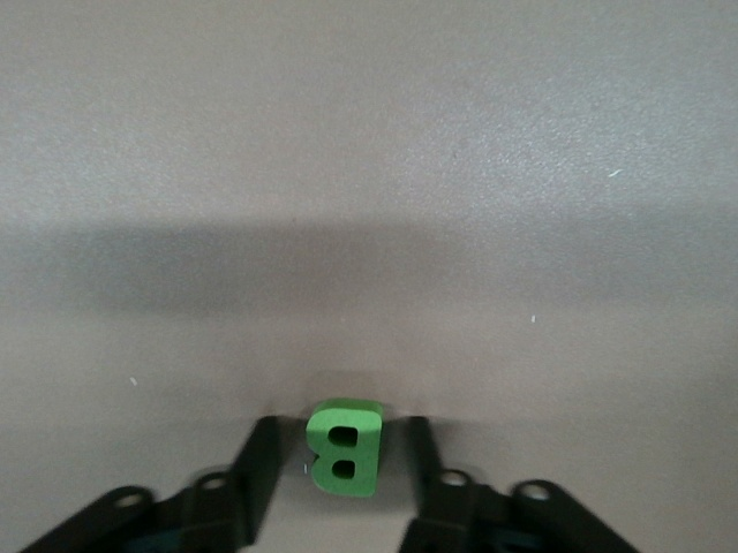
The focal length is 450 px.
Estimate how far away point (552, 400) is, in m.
0.15
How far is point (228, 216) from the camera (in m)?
0.14
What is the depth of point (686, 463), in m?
0.15
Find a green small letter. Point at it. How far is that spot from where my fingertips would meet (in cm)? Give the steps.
Where the fingertips would meet: at (342, 440), depth ≈ 16.4 cm
Green small letter: at (344, 426), depth ≈ 14.9 cm
Ahead = object depth - fingertip depth = 14.9 - 16.4 = -1.5 cm
Right of the fingertips ≈ 0.2 cm
Down from the fingertips ≈ -1.0 cm
Straight-line distance = √(ahead² + right² + down²) = √((-1.5)² + 0.2² + (-1.0)²) = 1.8 cm
